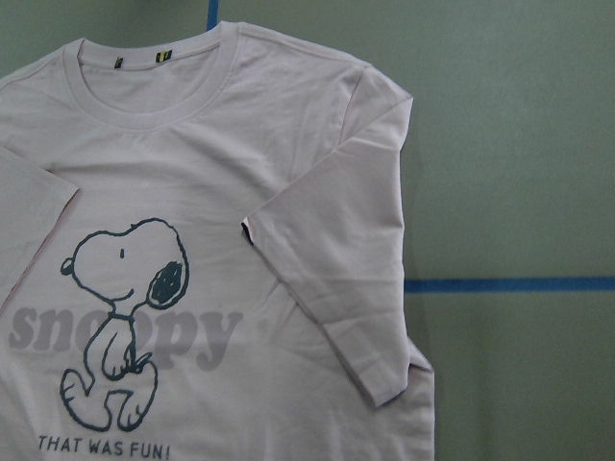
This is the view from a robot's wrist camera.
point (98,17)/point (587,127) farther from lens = point (98,17)
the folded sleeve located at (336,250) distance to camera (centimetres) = 34.5
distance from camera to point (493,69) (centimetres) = 35.9
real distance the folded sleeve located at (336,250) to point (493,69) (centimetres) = 19.4
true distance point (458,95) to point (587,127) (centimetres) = 9.7
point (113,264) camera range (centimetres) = 38.0
